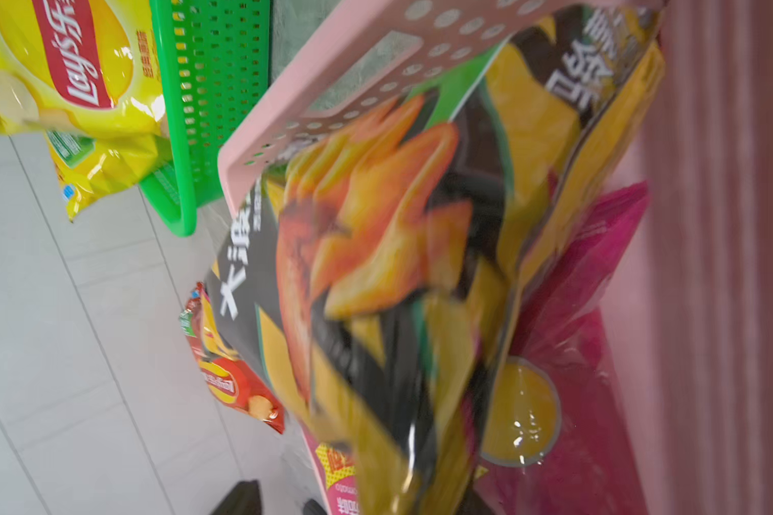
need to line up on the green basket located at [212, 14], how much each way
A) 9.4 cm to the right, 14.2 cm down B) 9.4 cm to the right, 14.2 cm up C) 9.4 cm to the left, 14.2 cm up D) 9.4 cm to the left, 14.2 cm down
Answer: C
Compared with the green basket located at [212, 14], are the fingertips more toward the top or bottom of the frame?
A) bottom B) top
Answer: A
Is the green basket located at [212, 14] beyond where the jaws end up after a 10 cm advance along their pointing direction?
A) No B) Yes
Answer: B
